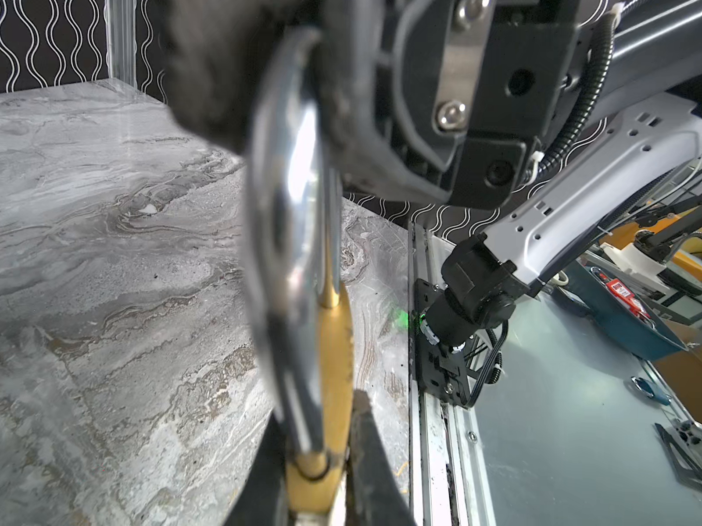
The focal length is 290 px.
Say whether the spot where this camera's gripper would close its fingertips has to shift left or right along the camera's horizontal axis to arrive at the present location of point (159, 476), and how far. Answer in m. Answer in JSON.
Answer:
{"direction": "left", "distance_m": 0.132}

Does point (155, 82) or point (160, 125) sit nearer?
point (160, 125)

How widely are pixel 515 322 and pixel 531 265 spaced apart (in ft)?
0.957

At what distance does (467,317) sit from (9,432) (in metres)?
0.442

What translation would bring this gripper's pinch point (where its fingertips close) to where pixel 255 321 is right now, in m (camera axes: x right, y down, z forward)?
(-0.006, -0.036, -0.048)

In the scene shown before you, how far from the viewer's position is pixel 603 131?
322 millimetres

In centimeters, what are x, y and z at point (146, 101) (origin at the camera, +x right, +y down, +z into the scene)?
(-42.6, -31.4, 55.6)

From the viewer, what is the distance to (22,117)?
0.376 metres

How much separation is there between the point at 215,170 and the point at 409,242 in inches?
15.94

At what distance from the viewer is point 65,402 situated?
0.212 metres

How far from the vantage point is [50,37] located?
450 mm

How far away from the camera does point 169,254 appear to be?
342mm

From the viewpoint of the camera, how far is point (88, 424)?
8.31 inches

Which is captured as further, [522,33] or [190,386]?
[190,386]

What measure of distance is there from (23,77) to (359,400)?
748 mm

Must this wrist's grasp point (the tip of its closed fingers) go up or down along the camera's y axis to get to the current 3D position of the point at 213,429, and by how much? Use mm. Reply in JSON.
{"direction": "down", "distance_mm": 88}

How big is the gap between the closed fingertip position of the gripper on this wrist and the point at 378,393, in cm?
27.4

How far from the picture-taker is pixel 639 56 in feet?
0.719

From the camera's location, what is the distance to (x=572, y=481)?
39.5cm

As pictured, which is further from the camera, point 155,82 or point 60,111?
point 155,82

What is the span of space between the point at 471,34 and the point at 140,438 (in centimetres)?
30.4

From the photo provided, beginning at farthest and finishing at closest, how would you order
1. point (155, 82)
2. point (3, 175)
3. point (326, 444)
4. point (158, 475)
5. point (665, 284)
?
point (665, 284)
point (155, 82)
point (3, 175)
point (158, 475)
point (326, 444)

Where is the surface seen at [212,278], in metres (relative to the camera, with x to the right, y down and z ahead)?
(-0.173, 0.017, 0.349)

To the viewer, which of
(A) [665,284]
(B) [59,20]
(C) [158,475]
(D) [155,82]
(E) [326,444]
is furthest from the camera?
(A) [665,284]

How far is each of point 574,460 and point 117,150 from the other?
0.765 metres

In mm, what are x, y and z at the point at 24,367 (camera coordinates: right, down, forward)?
(-259, 78, 212)

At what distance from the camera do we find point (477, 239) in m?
0.374
